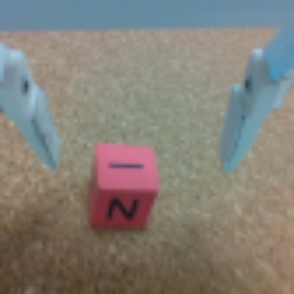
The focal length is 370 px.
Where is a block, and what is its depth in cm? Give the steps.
Location: (124, 183)
Edge pixels: (124, 145), (124, 225)
Size in the image = 225 − 145 = 80 px
Actual size ≈ 4.7 cm
Depth = focal length × actual size ÷ size in the image = 370 × 4.7 ÷ 80 = 21.7 cm
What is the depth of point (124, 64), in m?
0.342
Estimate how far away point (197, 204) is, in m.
0.247
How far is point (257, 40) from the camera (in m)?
0.433
